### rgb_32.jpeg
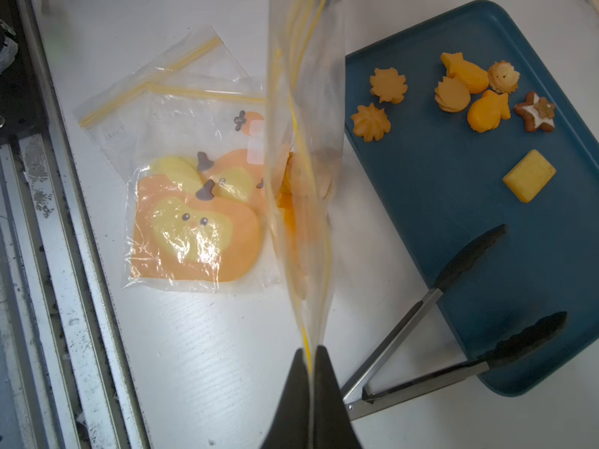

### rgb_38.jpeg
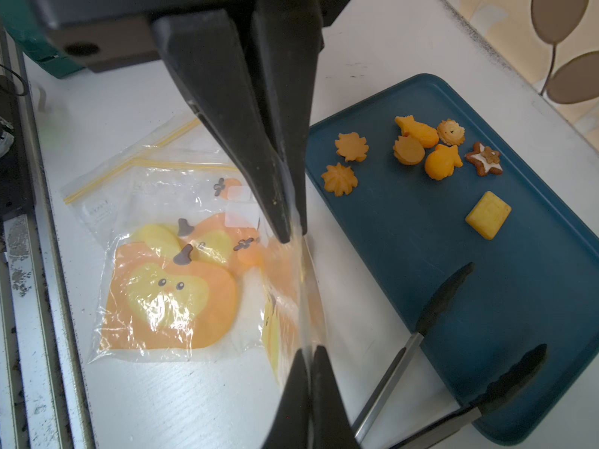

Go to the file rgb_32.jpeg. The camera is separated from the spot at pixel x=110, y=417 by 23.3 centimeters.
